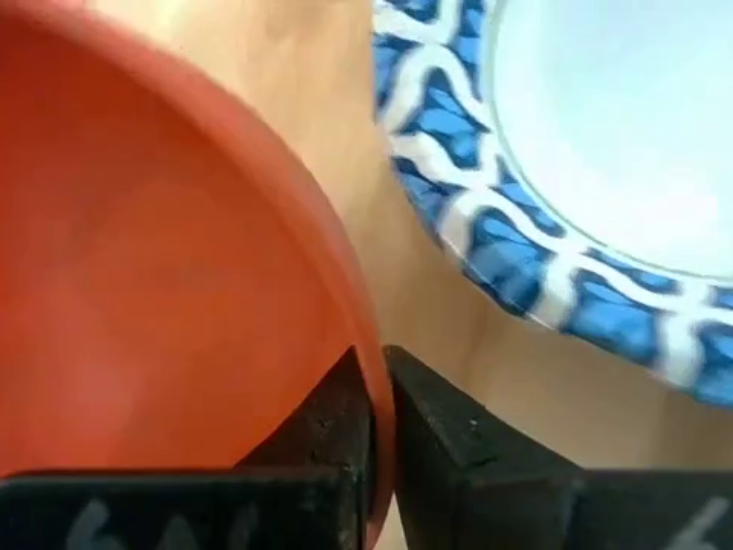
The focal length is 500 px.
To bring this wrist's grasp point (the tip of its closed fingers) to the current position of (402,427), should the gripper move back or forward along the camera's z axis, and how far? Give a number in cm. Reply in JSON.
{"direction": "back", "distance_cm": 2.8}

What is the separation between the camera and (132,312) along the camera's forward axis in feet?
0.45

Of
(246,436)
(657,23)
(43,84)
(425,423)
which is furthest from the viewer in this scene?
(657,23)

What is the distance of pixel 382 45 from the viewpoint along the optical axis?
135 mm

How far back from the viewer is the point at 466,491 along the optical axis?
5.7 cm

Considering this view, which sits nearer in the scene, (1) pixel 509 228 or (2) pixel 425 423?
(2) pixel 425 423

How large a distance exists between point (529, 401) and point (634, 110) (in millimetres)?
102

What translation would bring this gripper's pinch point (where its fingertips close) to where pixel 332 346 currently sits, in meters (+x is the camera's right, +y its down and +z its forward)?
(-0.010, -0.003, 0.006)

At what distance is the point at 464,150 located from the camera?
5.83 inches

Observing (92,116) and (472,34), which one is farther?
(472,34)

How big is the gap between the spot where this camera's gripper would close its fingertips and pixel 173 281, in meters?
0.06

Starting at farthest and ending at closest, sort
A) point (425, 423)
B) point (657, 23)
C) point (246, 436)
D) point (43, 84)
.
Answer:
point (657, 23) > point (246, 436) > point (43, 84) > point (425, 423)

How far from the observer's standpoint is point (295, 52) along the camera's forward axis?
195 millimetres

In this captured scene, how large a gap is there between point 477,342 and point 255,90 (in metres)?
0.13

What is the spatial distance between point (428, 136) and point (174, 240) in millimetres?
76

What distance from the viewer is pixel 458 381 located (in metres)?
0.18

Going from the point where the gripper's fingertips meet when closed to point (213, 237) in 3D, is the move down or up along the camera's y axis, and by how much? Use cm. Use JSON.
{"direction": "up", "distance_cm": 3.0}

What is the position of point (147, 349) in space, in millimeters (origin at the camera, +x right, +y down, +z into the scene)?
(-64, 22, 139)

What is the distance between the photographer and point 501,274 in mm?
140

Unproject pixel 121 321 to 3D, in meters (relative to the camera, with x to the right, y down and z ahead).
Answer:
(-0.071, 0.013, 0.138)

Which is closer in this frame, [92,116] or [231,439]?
[92,116]

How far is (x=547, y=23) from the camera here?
6.67 inches

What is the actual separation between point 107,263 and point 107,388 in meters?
0.04

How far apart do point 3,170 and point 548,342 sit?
0.559ft

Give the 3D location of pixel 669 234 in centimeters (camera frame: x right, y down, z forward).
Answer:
(9.4, -1.3, 16.0)

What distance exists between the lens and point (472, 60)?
0.15 meters
